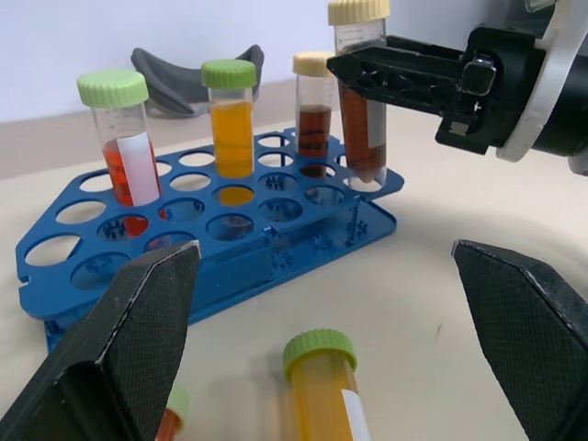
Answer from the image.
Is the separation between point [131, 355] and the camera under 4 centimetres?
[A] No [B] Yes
A
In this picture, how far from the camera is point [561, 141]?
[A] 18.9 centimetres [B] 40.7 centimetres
A
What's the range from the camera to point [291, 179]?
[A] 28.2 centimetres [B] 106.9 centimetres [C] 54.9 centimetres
A
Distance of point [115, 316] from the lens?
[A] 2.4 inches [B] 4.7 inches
A
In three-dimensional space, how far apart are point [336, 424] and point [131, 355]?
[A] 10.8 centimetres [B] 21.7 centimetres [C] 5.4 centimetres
A
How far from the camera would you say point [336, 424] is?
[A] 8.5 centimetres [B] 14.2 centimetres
B
